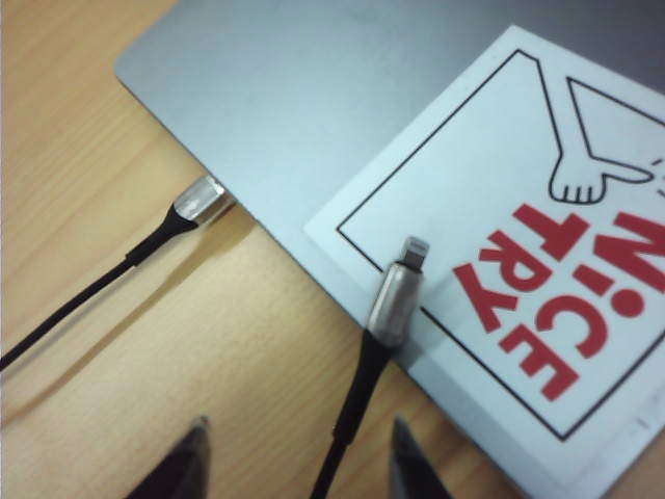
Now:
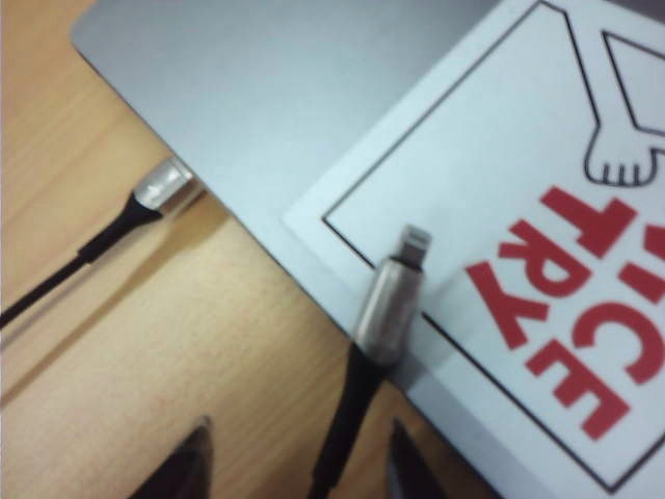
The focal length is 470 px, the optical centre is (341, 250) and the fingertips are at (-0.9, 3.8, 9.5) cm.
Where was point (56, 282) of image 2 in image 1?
[107, 282]
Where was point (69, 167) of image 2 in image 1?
[111, 182]
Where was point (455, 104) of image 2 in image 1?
[446, 136]
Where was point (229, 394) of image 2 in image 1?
[255, 376]
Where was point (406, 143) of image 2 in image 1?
[406, 168]
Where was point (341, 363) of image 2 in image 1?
[353, 347]
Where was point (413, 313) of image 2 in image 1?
[413, 306]
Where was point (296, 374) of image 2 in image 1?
[313, 358]
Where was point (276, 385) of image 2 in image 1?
[296, 367]
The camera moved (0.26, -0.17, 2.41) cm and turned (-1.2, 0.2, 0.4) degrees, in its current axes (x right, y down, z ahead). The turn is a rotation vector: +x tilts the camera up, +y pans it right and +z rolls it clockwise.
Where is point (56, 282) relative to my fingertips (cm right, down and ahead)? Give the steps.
In image 1: (107, 282)
Lens distortion: small
Without the rotation = (107, 282) rotated by (1.2, -0.2, -0.4) degrees = (105, 274)
Shift in x = 105 − 56 = 49 px
Pixels from centre = 105 − 341 = -236 px
Depth = (focal length × move right − pixels from centre × move ahead) ÷ shift = (470 × 0.26 − (-236) × 2.41) ÷ 49 = (122.2 − (-568.76)) ÷ 49 = 690.96 ÷ 49 = 14.1 cm
Right of the camera = (x − centre x) × depth ÷ focal length = (56 − 341) × 14.1 ÷ 470 = -8.6 cm
Down from the camera = (y − centre y) × depth ÷ focal length = (282 − 250) × 14.1 ÷ 470 = 1.0 cm
From the fingertips = (right, down, depth) − fingertips = (-8.6, 1.0, 14.1) − (-0.9, 3.8, 9.5) = (-7.7, -2.8, 4.6) cm
Between the fingers? no
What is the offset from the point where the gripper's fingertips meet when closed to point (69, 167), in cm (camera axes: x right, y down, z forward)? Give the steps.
In image 1: (111, 182)
Lens distortion: small
Without the rotation = (111, 182) rotated by (1.2, -0.2, -0.4) degrees = (108, 173)
Shift in x = 108 − 69 = 39 px
Pixels from centre = 108 − 341 = -233 px
Depth = (focal length × move right − pixels from centre × move ahead) ÷ shift = (470 × 0.26 − (-233) × 2.41) ÷ 39 = (122.2 − (-561.53)) ÷ 39 = 683.73 ÷ 39 = 17.5 cm
Right of the camera = (x − centre x) × depth ÷ focal length = (69 − 341) × 17.5 ÷ 470 = -10.1 cm
Down from the camera = (y − centre y) × depth ÷ focal length = (167 − 250) × 17.5 ÷ 470 = -3.1 cm
From the fingertips = (right, down, depth) − fingertips = (-10.1, -3.1, 17.5) − (-0.9, 3.8, 9.5) = (-9.2, -6.9, 8.0) cm
Between the fingers? no
